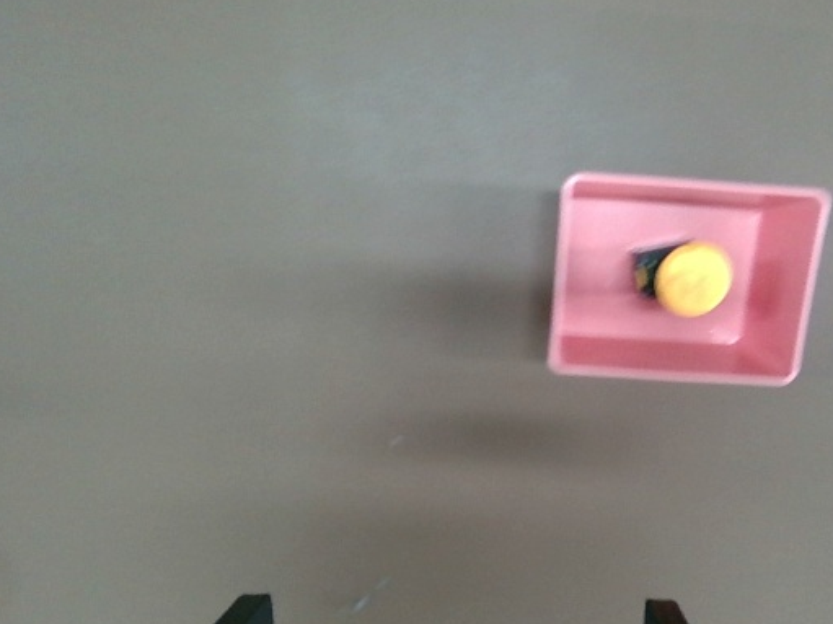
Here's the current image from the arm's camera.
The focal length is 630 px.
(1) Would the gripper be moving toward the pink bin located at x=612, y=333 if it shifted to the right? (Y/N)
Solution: Y
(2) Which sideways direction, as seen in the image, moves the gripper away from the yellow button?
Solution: left
